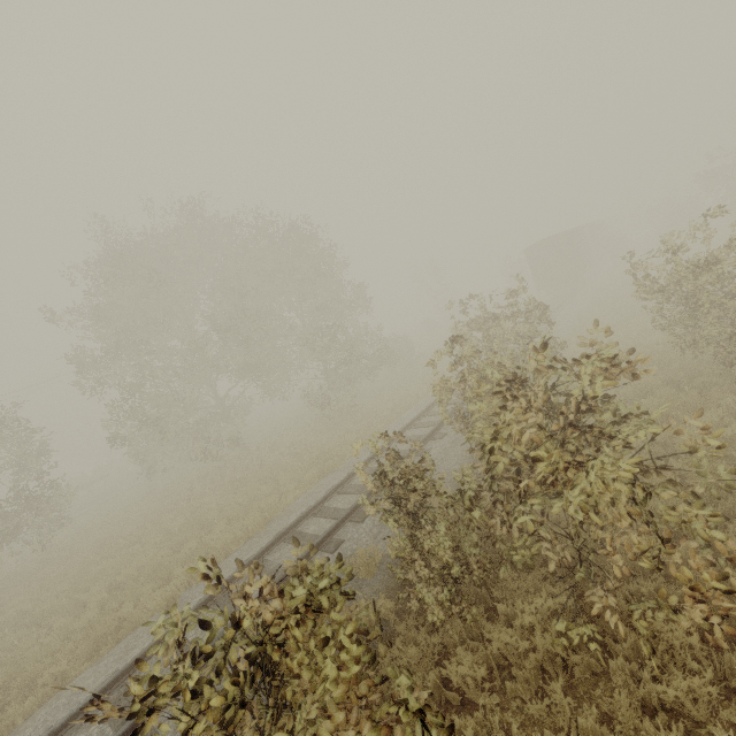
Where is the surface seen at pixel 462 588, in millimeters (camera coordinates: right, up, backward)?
(1604, -3724, -6223)

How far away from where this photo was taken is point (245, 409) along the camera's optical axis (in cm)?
2636

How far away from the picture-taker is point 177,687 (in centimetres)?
299

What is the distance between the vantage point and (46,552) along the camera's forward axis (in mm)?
17766

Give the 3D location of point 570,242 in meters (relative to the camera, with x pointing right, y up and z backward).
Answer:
(15.94, 9.89, -28.91)

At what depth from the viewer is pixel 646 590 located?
5105 mm

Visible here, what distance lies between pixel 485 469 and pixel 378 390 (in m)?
18.1

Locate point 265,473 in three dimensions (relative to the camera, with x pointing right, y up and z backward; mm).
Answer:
(-4554, -4655, -16281)

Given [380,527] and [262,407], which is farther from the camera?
[262,407]

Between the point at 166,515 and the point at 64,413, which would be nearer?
the point at 166,515

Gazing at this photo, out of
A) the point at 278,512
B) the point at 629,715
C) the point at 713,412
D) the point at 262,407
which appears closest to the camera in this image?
the point at 629,715

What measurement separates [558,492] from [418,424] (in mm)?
8902

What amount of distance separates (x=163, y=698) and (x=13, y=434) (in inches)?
807

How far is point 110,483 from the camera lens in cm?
3008

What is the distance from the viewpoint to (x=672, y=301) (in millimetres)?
10211

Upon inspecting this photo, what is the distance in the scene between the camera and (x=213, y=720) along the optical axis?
3176mm

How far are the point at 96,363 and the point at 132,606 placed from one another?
12066mm

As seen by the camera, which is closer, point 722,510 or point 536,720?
point 536,720

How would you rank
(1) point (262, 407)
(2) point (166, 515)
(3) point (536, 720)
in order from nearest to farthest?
1. (3) point (536, 720)
2. (2) point (166, 515)
3. (1) point (262, 407)

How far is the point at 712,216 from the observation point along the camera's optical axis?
807 centimetres

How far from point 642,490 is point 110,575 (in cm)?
1539
